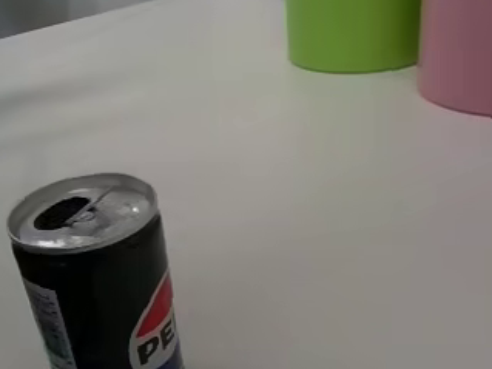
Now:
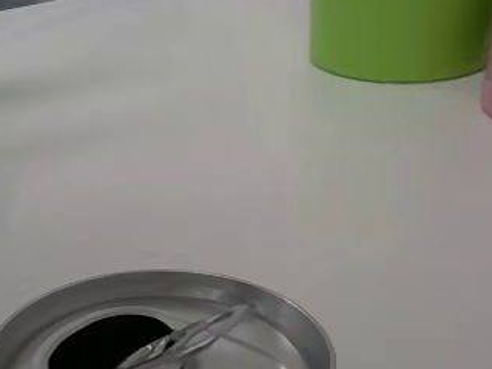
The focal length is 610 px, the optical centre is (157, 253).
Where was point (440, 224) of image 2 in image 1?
[356, 171]
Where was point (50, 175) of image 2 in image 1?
[75, 152]
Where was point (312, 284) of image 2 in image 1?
[255, 211]
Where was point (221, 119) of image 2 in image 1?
[208, 107]
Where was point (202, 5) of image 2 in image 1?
[206, 17]
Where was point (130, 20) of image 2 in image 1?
[144, 33]
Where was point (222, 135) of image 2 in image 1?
[208, 118]
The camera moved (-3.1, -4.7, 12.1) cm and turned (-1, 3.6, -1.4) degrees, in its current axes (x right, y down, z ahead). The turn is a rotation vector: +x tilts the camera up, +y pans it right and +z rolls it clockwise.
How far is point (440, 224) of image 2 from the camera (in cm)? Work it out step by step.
Same point in image 1: (356, 171)
Lens distortion: small
Without the rotation = (356, 171) rotated by (1, -3.6, 1.4) degrees = (317, 166)
Shift in x = 317 - 440 = -123 px
Pixels from centre = 317 - 157 = 160 px
Depth = (focal length × move right - pixels from centre × move ahead) / shift = (610 × (-3.1) - 160 × 12.1) / (-123) = (-1891 - 1936) / (-123) = -3827 / (-123) = 31.1 cm
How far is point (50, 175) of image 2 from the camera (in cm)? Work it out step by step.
Same point in image 1: (75, 152)
Lens distortion: small
Without the rotation = (75, 152) rotated by (1, -3.6, 1.4) degrees = (38, 137)
Shift in y = 137 - 175 = -38 px
Pixels from centre = 137 - 253 = -116 px
Depth = (focal length × move down - pixels from centre × move ahead) / shift = (610 × (-4.7) - (-116) × 12.1) / (-38) = (-2867 - (-1403.6)) / (-38) = -1463.4 / (-38) = 38.5 cm
